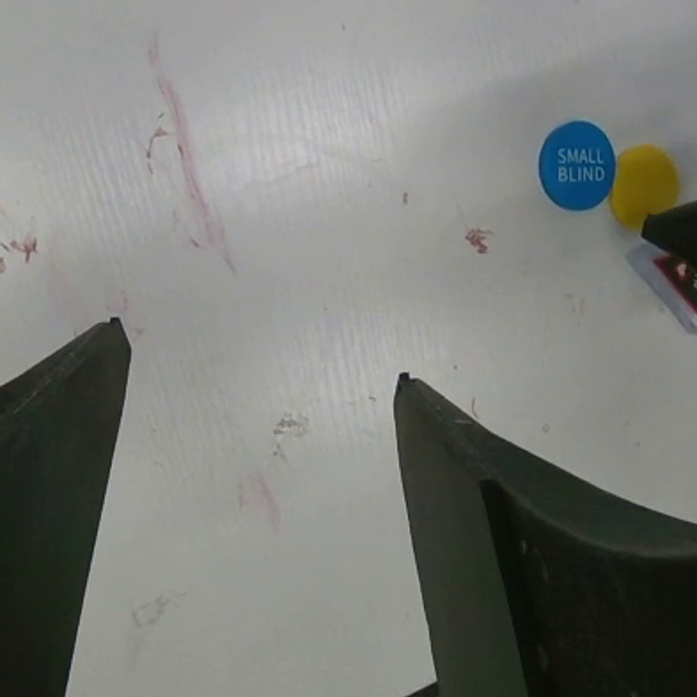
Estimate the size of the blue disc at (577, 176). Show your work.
Real size ≈ 4.9 cm
Endpoints: (577, 121), (577, 210)
Apparent size = 210 - 121 = 89 px
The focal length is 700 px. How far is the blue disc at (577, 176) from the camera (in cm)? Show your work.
Distance from the camera = focal length · real size / apparent size = 700 · 4.9 / 89 = 38.5 cm
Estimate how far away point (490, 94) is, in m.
0.370
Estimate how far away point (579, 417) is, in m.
0.404
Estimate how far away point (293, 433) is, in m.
0.345
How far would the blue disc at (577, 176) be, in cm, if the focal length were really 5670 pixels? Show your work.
Distance from the camera = focal length · real size / apparent size = 5670 · 4.9 / 89 = 312.2 cm
